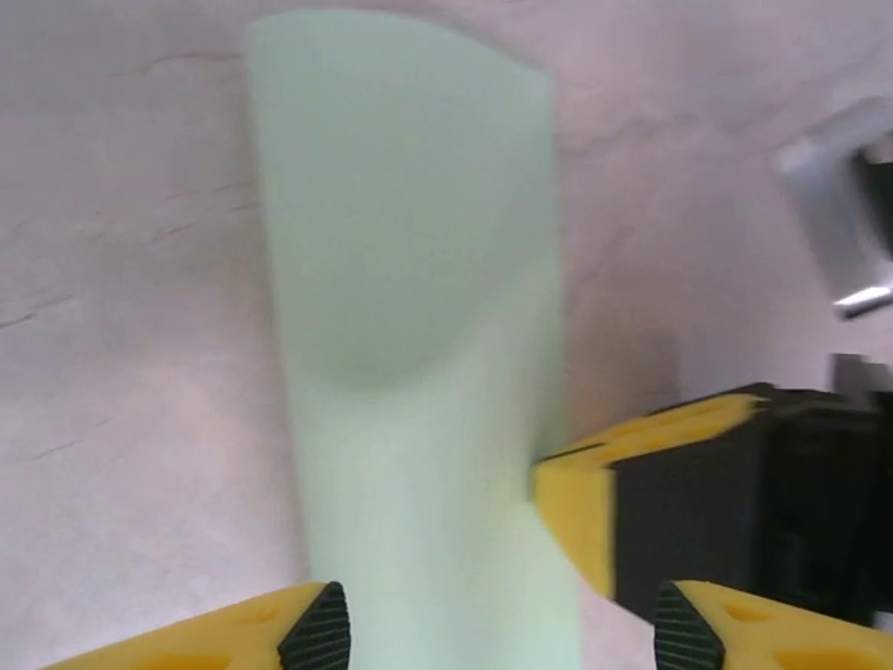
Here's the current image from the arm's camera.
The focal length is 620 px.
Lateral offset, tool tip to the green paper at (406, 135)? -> Left 2.2 centimeters
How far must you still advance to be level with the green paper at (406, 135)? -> 9.5 centimeters
